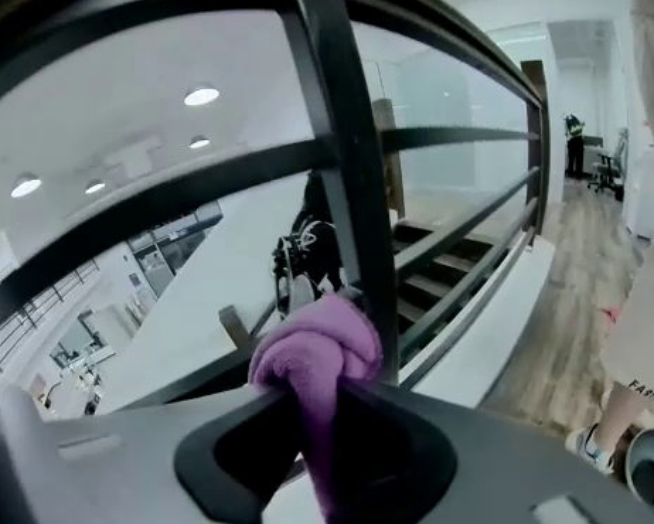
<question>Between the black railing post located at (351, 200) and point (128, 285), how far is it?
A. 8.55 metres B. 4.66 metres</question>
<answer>A. 8.55 metres</answer>
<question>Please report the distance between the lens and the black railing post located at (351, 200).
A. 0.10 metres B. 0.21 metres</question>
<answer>B. 0.21 metres</answer>
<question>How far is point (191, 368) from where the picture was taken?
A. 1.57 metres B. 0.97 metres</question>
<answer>A. 1.57 metres</answer>
